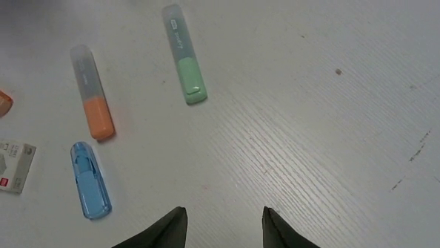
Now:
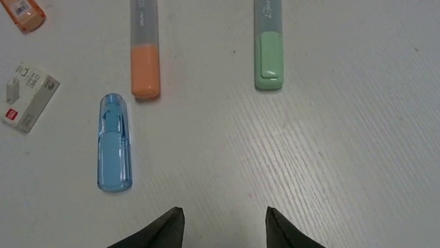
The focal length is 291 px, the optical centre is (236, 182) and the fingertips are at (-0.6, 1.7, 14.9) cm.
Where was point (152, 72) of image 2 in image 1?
[103, 116]
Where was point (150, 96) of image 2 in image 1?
[107, 136]
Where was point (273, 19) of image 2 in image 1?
[185, 48]
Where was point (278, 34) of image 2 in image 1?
[192, 58]
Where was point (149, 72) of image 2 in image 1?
[101, 117]
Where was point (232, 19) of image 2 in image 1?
[156, 57]
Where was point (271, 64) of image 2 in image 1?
[192, 81]
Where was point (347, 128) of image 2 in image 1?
[266, 112]
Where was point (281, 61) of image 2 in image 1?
[200, 77]
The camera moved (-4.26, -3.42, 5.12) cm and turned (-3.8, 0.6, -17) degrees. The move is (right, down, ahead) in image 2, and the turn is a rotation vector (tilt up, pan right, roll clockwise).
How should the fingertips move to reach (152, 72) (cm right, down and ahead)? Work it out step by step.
Match in image 1: (103, 116)
Lens distortion: small
With the camera's turn undone = (103, 116) rotated by (3.8, -0.6, 17) degrees = (125, 58)
Disparity in x = 125 - 152 = -27 px
Pixels from centre = 125 - 236 = -111 px
Depth = (focal length * move right - pixels from centre * move ahead) / disparity = (291 * (-4.26) - (-111) * 5.12) / (-27) = (-1239.66 - (-568.32)) / (-27) = -671.34 / (-27) = 24.9 cm
Right of the camera = (x - centre x) * depth / focal length = (152 - 236) * 24.9 / 291 = -7.2 cm
Down from the camera = (y - centre y) * depth / focal length = (72 - 182) * 24.9 / 291 = -9.4 cm
From the fingertips = (right, down, depth) - fingertips = (-7.2, -9.4, 24.9) - (-0.6, 1.7, 14.9) = (-6.6, -11.1, 10.0) cm
Between the fingers? no
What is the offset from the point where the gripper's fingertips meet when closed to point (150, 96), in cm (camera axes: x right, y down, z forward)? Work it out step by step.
Match in image 1: (107, 136)
Lens distortion: small
With the camera's turn undone = (107, 136) rotated by (3.8, -0.6, 17) degrees = (124, 79)
Disparity in x = 124 - 150 = -26 px
Pixels from centre = 124 - 236 = -112 px
Depth = (focal length * move right - pixels from centre * move ahead) / disparity = (291 * (-4.26) - (-112) * 5.12) / (-26) = (-1239.66 - (-573.44)) / (-26) = -666.22 / (-26) = 25.6 cm
Right of the camera = (x - centre x) * depth / focal length = (150 - 236) * 25.6 / 291 = -7.6 cm
Down from the camera = (y - centre y) * depth / focal length = (96 - 182) * 25.6 / 291 = -7.6 cm
From the fingertips = (right, down, depth) - fingertips = (-7.6, -7.6, 25.6) - (-0.6, 1.7, 14.9) = (-7.0, -9.3, 10.7) cm
Between the fingers? no
